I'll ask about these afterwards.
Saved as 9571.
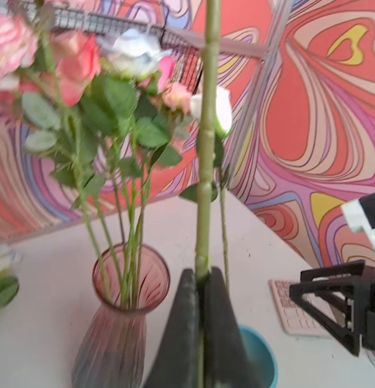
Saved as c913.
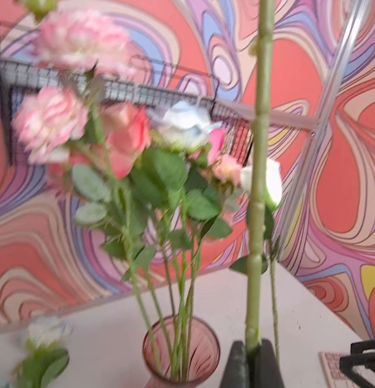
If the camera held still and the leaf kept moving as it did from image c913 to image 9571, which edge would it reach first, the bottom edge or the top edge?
the top edge
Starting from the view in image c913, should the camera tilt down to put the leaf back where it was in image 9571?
yes
